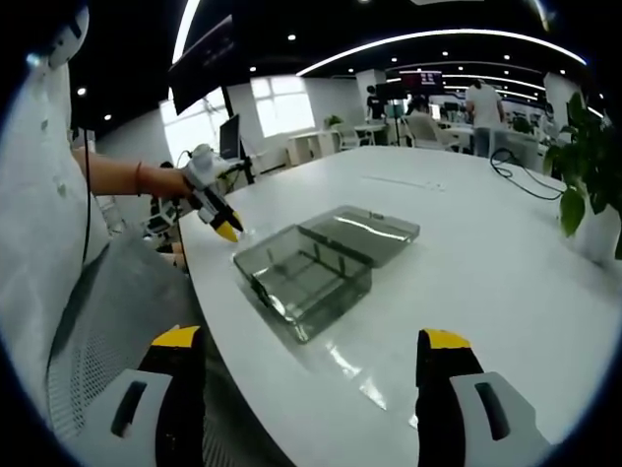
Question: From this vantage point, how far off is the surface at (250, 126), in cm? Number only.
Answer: 444.2

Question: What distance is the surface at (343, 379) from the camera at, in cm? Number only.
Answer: 15.4

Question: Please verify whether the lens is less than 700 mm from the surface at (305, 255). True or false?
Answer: true

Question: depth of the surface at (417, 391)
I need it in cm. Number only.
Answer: 12.3

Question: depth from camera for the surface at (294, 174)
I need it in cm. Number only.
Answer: 88.3

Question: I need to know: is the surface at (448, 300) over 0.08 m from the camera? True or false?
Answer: true

